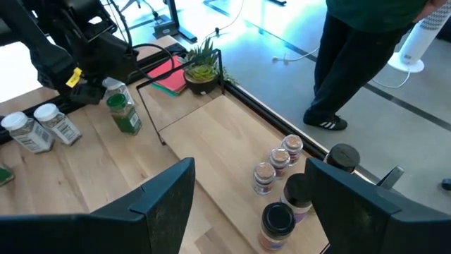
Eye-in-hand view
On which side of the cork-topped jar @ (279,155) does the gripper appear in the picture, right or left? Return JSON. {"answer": "left"}
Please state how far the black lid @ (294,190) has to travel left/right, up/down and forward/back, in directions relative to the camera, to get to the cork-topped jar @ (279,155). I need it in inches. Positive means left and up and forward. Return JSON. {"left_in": 0.1, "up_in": 1.5, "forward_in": 3.7}
